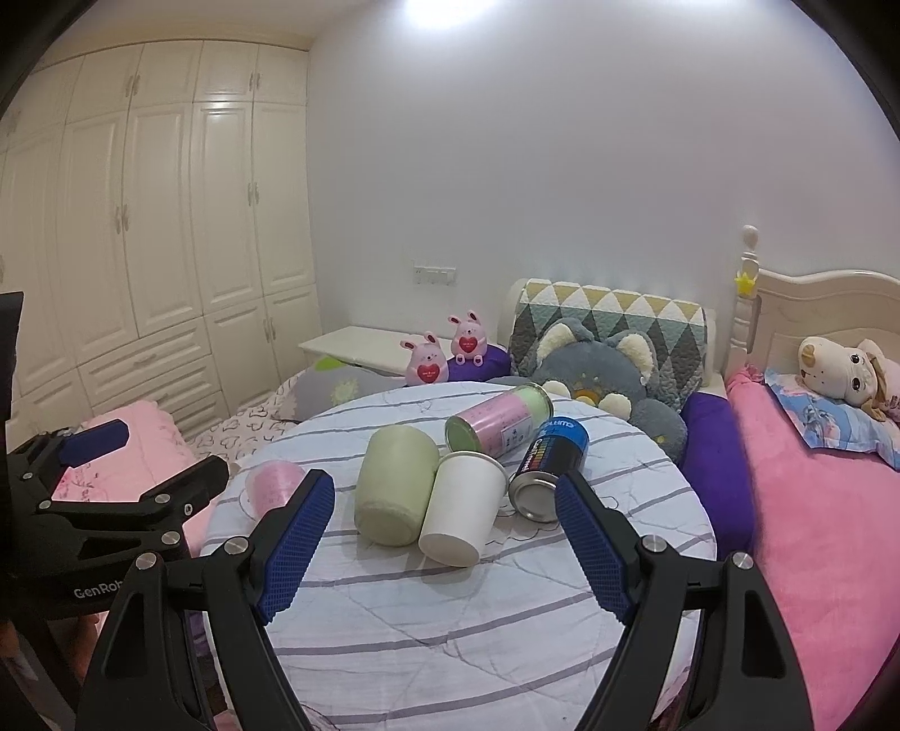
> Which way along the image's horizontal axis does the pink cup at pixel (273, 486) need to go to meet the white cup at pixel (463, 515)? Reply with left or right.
right
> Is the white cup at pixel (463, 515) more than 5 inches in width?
no
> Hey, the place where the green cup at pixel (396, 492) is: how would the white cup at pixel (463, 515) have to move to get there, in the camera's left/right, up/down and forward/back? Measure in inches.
2 left, then 1 up, then 1 forward
